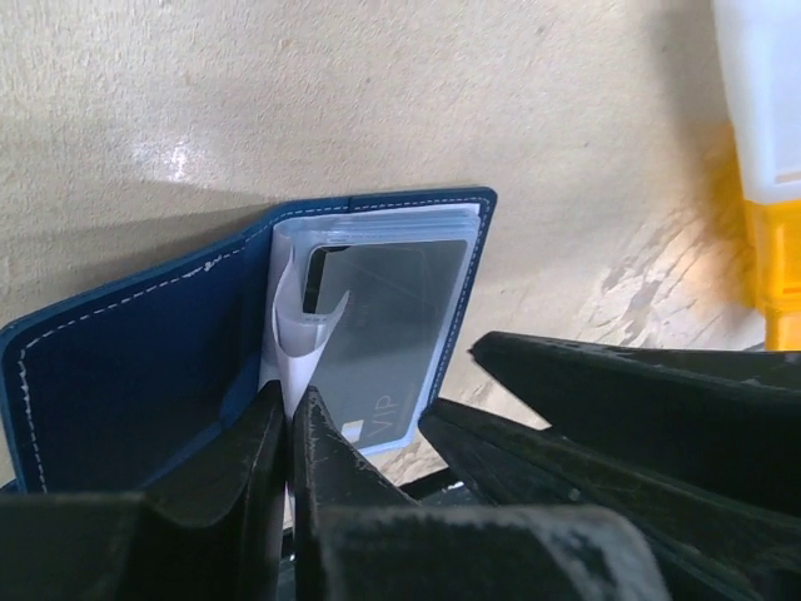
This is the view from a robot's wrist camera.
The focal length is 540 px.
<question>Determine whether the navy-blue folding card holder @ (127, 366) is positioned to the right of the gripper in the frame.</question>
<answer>No.</answer>
